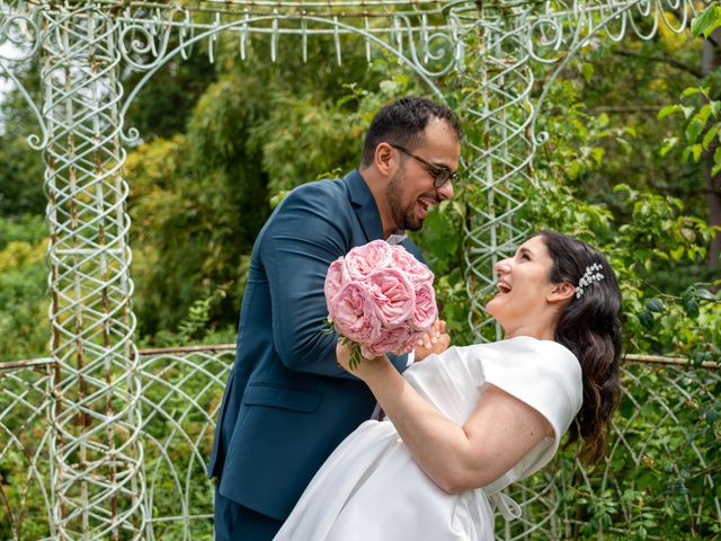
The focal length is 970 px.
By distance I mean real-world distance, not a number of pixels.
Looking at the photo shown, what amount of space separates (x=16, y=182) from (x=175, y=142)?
7.46m

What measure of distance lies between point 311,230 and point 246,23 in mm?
2055

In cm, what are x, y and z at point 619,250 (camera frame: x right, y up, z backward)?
(110, 8, -411)

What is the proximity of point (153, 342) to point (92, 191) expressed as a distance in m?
2.69

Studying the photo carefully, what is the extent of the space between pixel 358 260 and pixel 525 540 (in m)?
2.42

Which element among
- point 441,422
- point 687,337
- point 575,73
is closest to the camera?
point 441,422

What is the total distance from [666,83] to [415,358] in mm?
7856

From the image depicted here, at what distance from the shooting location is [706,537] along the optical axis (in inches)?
163

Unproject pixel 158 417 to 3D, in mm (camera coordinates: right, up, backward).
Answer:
(-1306, -950, -6262)

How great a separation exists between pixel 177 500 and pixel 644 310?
9.85 ft

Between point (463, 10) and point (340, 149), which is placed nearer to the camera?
point (463, 10)

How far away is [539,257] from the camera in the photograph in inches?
103

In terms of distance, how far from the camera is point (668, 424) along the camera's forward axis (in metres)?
4.47

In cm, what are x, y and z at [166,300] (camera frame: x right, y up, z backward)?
(-197, -30, -982)

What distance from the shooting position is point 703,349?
377cm

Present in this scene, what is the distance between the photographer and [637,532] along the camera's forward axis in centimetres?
354

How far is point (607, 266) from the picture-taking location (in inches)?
103

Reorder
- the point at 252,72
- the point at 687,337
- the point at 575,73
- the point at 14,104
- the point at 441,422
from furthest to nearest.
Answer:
the point at 14,104
the point at 252,72
the point at 575,73
the point at 687,337
the point at 441,422

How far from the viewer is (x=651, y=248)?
4363 millimetres

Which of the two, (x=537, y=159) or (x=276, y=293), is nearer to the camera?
(x=276, y=293)

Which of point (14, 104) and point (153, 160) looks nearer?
point (153, 160)

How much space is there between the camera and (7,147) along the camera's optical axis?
1734cm

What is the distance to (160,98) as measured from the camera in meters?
14.4
